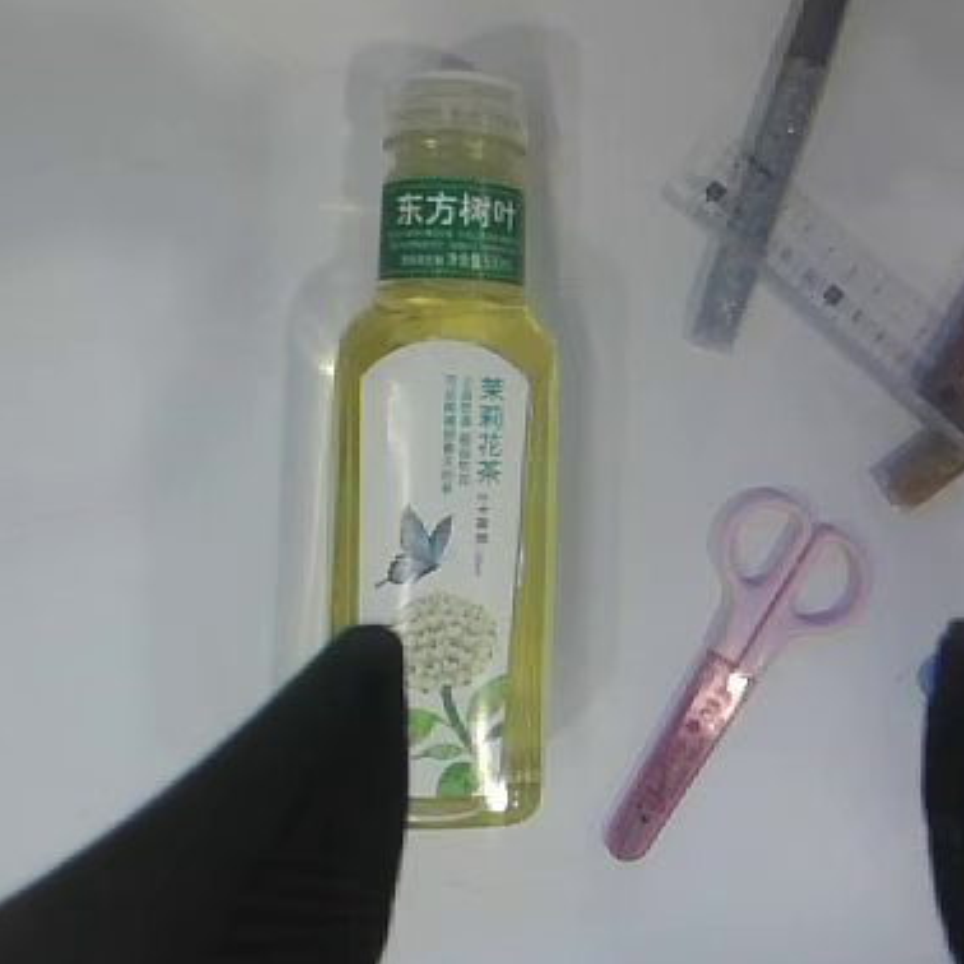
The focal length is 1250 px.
Question: In this photo, which edge of the pink scissors faces toward the yellow-green bottle at pixel <445, 376>: left or right?
1. left
2. right
Answer: 1

Question: Supposing the image were spun a quarter turn twice, would the yellow-green bottle at pixel <445, 376> lie to the right or left of the pink scissors?
1. right
2. left
Answer: 1

Question: If this image loads line by line from the bottom up, which of the pink scissors or the yellow-green bottle at pixel <445, 376> appears on screen first?
1. the yellow-green bottle
2. the pink scissors
Answer: 2

Question: Reading the image from its top edge downward, does the yellow-green bottle at pixel <445, 376> come after the pink scissors?
1. yes
2. no
Answer: 2

